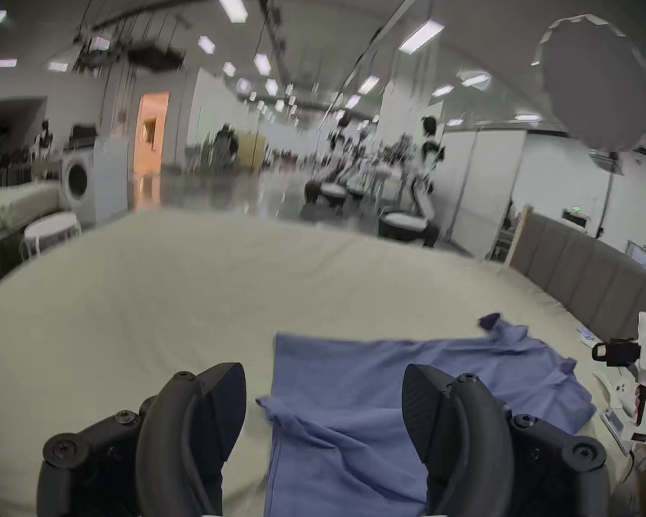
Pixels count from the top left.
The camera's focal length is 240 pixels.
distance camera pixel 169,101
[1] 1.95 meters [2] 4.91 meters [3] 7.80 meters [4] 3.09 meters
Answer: [2]
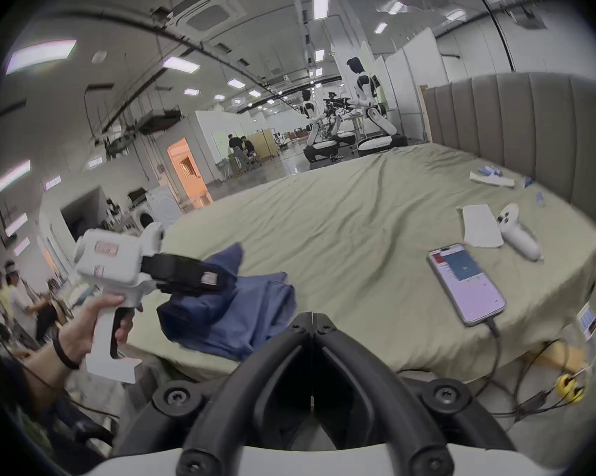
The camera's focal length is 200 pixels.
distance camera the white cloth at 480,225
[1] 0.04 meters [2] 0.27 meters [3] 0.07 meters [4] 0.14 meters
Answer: [2]
